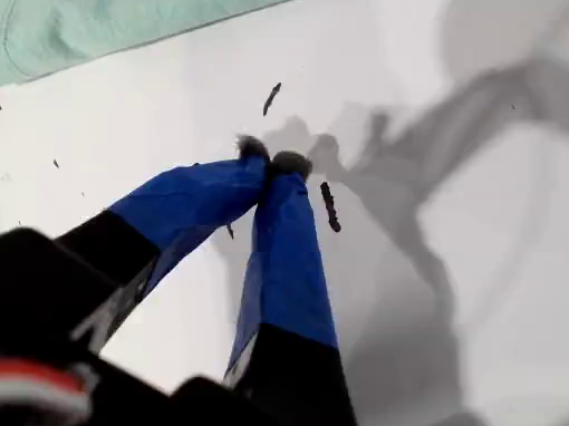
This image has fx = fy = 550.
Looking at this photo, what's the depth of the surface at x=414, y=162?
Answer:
187 mm.
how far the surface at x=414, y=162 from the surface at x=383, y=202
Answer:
18 mm.
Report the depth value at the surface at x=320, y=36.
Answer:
193 mm.
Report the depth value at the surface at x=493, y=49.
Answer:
171 mm.
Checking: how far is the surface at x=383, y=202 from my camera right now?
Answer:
194 mm.
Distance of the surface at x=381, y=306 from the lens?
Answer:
202 mm.
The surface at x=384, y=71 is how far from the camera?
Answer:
186 mm.
